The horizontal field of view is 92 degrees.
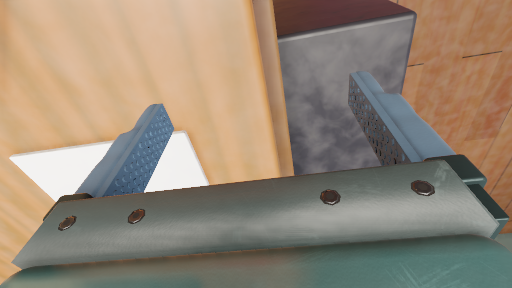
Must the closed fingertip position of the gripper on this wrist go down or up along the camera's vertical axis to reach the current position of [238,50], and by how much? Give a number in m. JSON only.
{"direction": "up", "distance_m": 0.067}

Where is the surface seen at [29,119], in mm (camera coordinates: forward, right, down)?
(301, -276, -30)

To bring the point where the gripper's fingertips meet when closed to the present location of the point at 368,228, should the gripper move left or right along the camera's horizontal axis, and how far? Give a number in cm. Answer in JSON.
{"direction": "right", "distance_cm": 2.4}

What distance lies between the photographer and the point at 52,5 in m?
0.223

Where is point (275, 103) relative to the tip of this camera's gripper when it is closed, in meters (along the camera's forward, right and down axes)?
(0.174, 0.027, -0.028)

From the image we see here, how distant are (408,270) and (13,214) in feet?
1.952

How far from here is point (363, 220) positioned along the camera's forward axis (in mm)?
53

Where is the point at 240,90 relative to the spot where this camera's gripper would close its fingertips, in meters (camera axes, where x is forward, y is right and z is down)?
(0.120, -0.016, -0.034)

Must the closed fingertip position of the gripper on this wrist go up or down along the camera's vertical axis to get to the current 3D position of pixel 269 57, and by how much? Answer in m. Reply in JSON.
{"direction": "up", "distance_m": 0.076}

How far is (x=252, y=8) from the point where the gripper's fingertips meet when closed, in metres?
0.134

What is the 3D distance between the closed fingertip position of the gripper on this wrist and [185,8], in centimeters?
13.5

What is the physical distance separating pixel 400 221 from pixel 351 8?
409mm

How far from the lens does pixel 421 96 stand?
3.536 ft

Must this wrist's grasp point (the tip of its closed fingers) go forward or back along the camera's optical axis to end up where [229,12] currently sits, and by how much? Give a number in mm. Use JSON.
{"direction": "forward", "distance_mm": 73}

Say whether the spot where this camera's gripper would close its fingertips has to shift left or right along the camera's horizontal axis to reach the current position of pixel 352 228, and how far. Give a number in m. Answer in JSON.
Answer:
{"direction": "right", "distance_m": 0.021}

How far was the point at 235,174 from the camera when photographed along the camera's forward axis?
353mm

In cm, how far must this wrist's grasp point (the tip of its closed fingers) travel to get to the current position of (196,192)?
9.2

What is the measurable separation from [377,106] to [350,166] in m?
0.393

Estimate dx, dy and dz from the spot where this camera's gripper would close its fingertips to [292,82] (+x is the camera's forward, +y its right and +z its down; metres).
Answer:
(0.219, 0.055, -0.067)

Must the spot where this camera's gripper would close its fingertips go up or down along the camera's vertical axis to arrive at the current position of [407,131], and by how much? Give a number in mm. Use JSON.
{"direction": "down", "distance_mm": 20}
